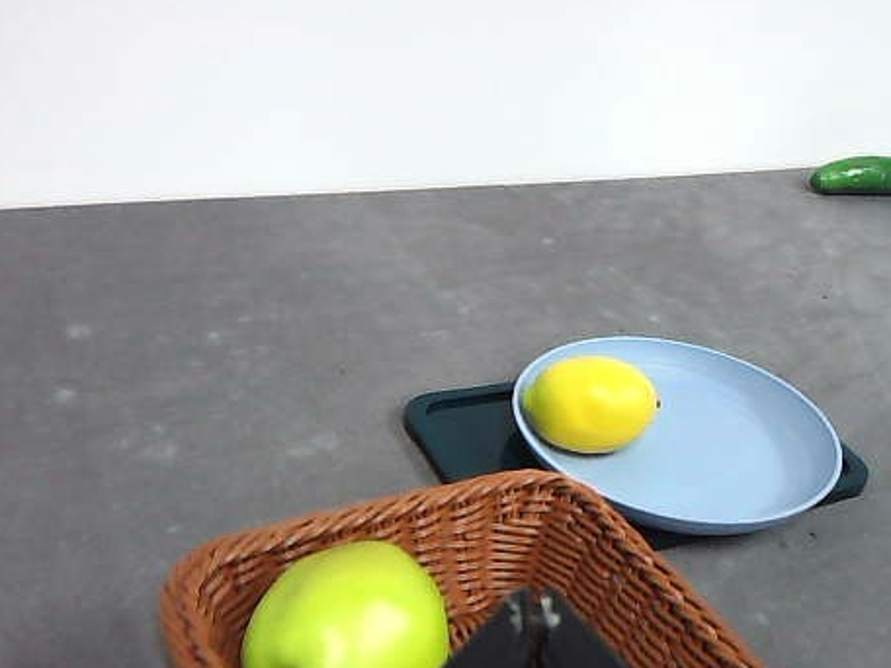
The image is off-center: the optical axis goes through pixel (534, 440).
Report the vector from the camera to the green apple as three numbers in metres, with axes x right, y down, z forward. (-0.064, 0.067, 0.306)
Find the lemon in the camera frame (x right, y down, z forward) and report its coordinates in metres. (0.032, -0.023, 0.507)
